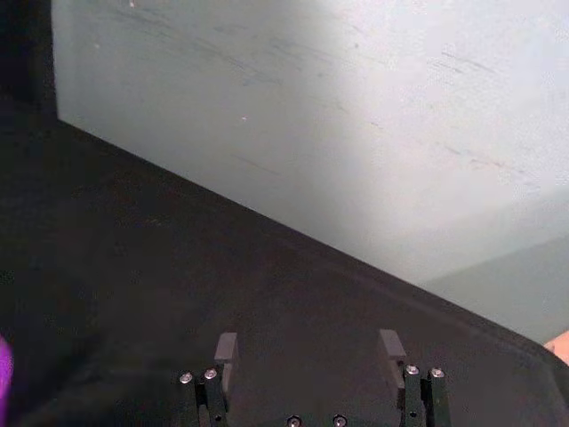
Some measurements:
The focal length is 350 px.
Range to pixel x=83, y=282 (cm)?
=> 29.1 cm
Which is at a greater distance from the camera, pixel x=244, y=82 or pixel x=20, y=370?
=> pixel x=244, y=82
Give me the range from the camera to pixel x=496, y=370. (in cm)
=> 35.6 cm
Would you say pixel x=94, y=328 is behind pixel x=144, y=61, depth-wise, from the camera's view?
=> no
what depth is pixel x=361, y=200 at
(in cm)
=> 73.8 cm
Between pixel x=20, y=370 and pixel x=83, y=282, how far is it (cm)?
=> 7.5 cm
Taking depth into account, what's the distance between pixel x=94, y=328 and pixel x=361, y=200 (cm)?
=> 57.7 cm
